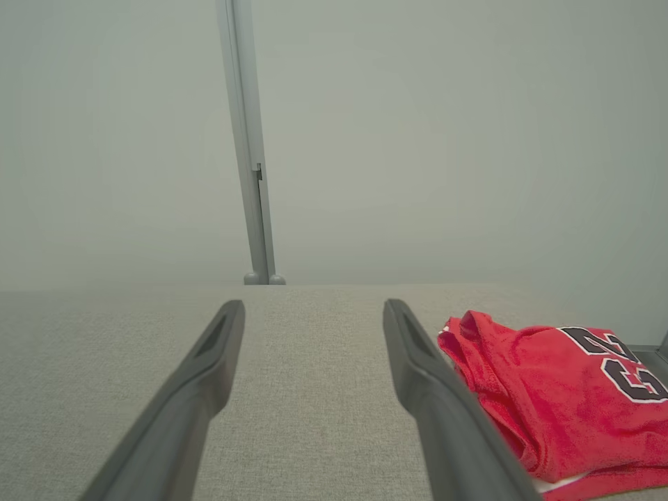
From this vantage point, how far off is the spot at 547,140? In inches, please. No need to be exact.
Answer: 27
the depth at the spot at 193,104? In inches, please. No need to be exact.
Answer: 27
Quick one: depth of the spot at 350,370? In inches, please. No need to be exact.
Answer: 13
